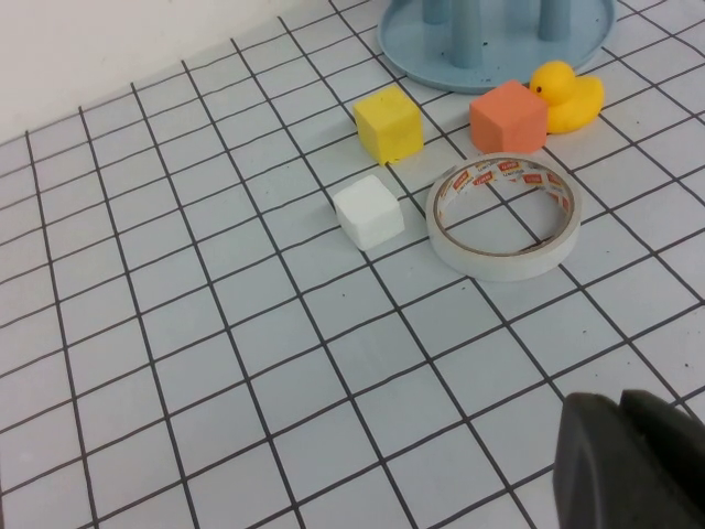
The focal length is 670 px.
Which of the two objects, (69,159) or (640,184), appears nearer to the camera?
(640,184)

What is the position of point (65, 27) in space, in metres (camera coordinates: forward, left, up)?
(0.545, 0.233, 0.197)

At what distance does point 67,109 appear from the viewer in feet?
1.915

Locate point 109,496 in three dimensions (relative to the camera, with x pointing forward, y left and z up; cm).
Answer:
(34.9, 12.6, -11.7)

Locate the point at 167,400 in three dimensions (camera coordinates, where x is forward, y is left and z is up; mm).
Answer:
(381, 105, -73)

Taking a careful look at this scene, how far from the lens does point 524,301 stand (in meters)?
0.384

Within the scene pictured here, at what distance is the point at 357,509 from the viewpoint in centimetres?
32.4

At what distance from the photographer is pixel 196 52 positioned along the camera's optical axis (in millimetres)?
611

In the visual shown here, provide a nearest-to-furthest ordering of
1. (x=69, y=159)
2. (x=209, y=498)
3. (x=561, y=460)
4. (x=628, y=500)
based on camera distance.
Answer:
(x=628, y=500) < (x=561, y=460) < (x=209, y=498) < (x=69, y=159)

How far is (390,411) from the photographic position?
0.354m

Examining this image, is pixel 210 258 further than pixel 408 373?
Yes

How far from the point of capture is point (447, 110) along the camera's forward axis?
1.652 feet

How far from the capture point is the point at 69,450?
371mm

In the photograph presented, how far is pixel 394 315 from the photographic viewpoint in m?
0.393

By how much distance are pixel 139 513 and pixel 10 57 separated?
15.36 inches

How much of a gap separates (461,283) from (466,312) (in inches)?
0.83

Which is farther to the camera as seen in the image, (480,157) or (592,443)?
(480,157)

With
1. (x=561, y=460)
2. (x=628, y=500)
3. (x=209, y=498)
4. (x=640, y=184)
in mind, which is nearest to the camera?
(x=628, y=500)

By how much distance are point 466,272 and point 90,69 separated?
1.249ft

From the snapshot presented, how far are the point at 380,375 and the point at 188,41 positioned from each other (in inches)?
15.20

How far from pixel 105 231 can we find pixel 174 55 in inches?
8.14

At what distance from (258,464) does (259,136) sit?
27.1cm

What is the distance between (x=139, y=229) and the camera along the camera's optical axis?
475 millimetres
